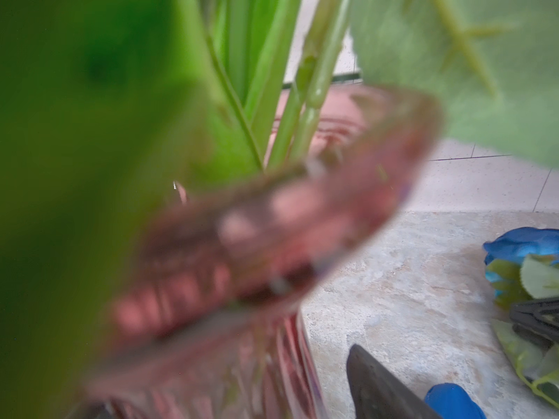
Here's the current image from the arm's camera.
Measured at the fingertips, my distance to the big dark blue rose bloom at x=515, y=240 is 266 millimeters.
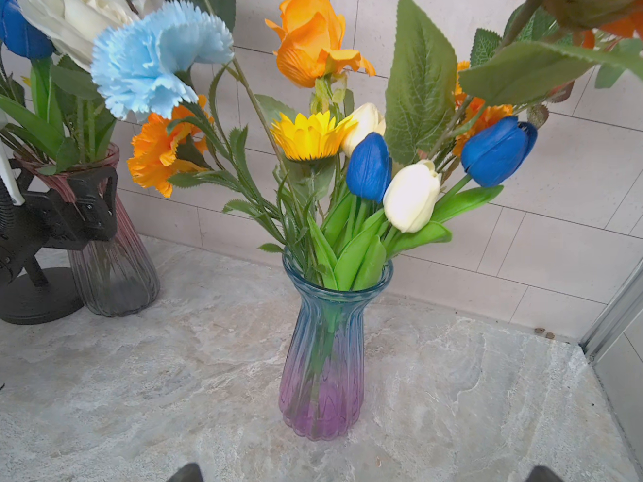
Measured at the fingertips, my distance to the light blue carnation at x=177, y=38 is 203 millimeters.
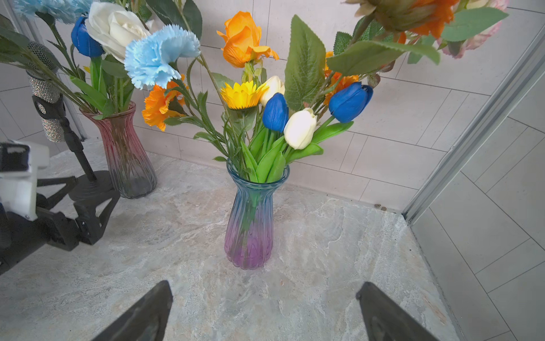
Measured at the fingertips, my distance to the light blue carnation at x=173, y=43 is 200 millimeters.
